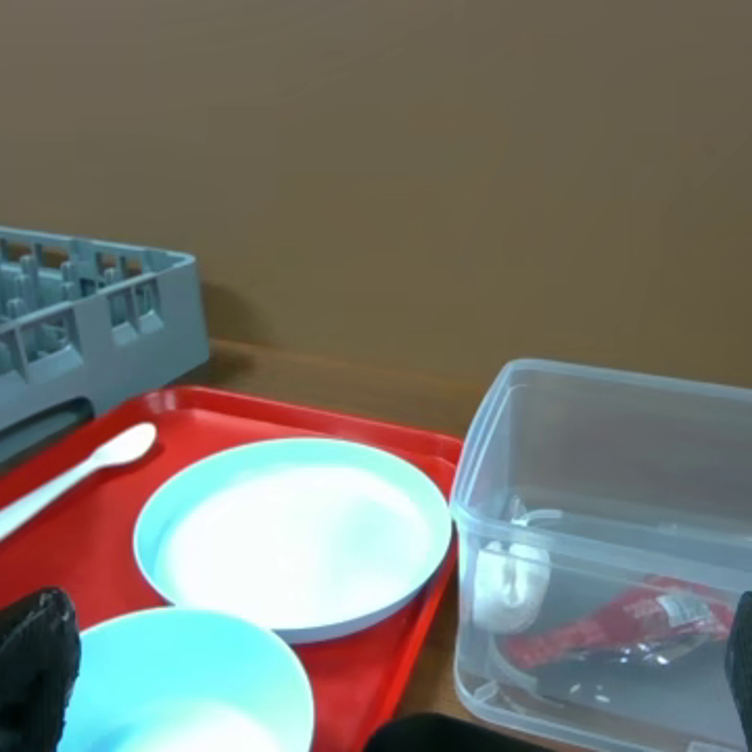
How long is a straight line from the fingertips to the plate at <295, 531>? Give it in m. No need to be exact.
0.34 meters.

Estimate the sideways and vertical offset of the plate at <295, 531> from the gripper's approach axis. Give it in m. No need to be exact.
Left 0.07 meters, down 0.19 meters.

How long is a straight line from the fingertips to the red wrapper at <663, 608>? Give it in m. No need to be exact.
0.23 meters.

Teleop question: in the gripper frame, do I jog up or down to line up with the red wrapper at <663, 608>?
Down.

